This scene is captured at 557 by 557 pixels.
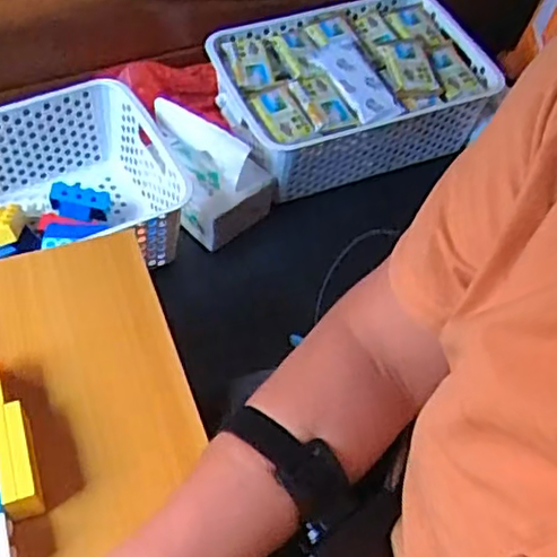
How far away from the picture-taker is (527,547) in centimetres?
29.9

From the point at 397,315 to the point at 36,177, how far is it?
0.551m

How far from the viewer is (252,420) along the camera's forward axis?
1.408 feet

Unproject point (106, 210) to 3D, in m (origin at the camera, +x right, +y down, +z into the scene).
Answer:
(-0.194, -0.077, 0.783)

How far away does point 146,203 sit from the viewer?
82.1cm

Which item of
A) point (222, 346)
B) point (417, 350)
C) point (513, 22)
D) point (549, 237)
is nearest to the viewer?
point (549, 237)

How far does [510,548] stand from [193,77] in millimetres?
736

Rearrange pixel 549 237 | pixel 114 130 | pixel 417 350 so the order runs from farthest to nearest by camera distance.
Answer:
1. pixel 114 130
2. pixel 417 350
3. pixel 549 237

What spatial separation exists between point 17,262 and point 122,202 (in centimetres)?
30.7

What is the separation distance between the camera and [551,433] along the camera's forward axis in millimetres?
271

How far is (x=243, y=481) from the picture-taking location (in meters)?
0.405

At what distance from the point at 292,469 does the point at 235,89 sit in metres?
0.531

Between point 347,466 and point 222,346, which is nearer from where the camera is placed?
point 347,466

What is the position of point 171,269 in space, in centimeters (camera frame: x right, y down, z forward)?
(-11.9, -1.0, 76.9)

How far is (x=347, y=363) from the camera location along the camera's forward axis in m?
0.440

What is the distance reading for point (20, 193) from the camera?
2.665 ft

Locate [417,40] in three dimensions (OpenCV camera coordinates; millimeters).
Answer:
(169, -292, 863)

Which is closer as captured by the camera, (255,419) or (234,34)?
(255,419)

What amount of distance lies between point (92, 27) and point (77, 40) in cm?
2.3

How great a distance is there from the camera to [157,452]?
18.22 inches

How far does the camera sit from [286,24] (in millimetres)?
885

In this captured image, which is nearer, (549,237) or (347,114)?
(549,237)

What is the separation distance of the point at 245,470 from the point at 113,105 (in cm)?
52.4
